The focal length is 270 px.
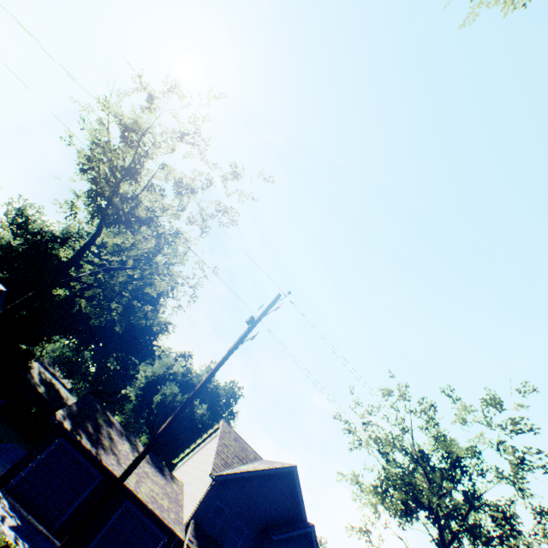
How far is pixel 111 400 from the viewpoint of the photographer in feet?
249

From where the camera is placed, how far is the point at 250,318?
11445 millimetres

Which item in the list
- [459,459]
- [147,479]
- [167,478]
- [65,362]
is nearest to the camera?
[459,459]

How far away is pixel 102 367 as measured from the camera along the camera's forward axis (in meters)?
75.4

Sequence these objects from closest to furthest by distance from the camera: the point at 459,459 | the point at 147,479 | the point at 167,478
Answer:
the point at 459,459, the point at 147,479, the point at 167,478

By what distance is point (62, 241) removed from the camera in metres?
34.4

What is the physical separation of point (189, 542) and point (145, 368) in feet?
170

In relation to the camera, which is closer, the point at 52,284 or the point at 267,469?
the point at 52,284

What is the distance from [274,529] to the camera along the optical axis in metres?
19.1

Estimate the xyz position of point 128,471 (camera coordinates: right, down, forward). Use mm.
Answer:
(-3961, 5355, 7434)

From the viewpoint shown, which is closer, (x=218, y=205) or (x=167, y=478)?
(x=218, y=205)

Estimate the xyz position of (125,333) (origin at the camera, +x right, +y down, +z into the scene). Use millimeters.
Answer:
(-25381, 10167, 46812)

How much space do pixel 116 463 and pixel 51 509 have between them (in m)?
3.34

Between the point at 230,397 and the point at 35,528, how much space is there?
50.2 meters

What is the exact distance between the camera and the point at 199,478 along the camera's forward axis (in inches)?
830

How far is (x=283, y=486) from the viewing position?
21562 mm

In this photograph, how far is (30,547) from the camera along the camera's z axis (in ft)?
38.7

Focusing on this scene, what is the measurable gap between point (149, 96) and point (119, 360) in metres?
45.6

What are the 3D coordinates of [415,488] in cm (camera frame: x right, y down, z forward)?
(929, 1407, 1797)

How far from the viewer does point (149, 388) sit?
2024 inches

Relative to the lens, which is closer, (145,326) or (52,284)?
(52,284)

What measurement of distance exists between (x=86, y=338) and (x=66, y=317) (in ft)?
25.7

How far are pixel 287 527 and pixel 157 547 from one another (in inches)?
340
